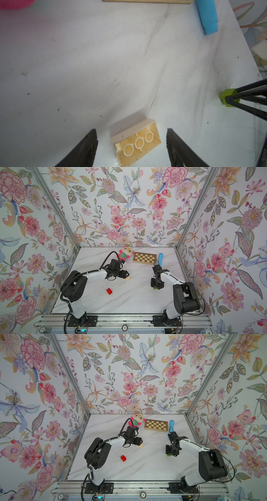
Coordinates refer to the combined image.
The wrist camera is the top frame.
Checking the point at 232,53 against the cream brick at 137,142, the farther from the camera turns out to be the point at 232,53.
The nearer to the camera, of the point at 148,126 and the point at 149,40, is the point at 148,126.
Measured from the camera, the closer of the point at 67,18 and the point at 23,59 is the point at 23,59.
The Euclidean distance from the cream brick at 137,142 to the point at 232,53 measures 40 centimeters.
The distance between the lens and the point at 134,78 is 16 centimeters.
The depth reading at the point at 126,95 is 15 centimeters.
